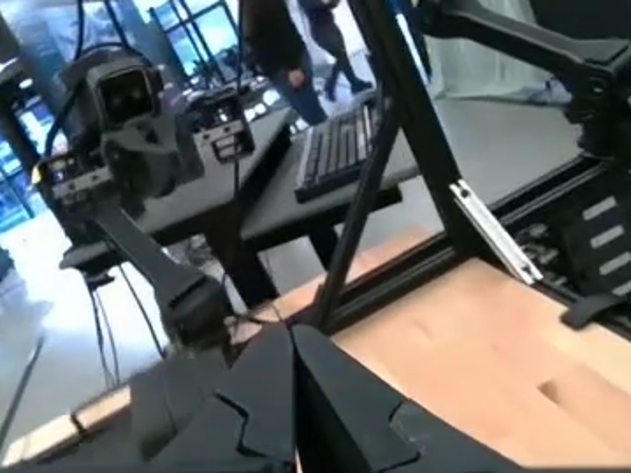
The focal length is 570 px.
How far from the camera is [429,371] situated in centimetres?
60.7

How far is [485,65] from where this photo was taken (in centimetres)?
401.5

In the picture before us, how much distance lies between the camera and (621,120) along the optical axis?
772 mm

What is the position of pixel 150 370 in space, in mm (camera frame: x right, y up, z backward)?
(-128, -103, -425)

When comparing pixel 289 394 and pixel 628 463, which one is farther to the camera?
pixel 628 463

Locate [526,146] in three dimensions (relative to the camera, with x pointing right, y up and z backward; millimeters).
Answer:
(1094, 471, -3177)

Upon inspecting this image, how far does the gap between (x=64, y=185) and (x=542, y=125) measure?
10.739 ft

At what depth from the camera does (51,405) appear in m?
2.779

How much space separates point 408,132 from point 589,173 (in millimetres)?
265

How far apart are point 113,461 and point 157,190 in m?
0.208

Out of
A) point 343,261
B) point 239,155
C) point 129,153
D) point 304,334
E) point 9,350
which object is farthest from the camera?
point 9,350

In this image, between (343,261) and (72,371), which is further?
(72,371)

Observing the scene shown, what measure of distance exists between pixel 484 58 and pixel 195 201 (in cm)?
342.0

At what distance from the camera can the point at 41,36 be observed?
0.983m

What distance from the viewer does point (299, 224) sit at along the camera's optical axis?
1.003 m

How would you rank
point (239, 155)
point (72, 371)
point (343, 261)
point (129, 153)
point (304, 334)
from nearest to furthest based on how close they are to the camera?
1. point (304, 334)
2. point (129, 153)
3. point (239, 155)
4. point (343, 261)
5. point (72, 371)

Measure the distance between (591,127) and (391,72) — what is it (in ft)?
1.006

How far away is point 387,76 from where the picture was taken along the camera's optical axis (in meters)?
0.666

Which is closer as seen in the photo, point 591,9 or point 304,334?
point 304,334

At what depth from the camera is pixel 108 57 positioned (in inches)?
19.05

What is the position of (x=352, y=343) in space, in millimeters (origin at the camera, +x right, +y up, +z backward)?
(42, -131, -706)

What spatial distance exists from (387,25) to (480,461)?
634 mm

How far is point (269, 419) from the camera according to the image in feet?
0.223
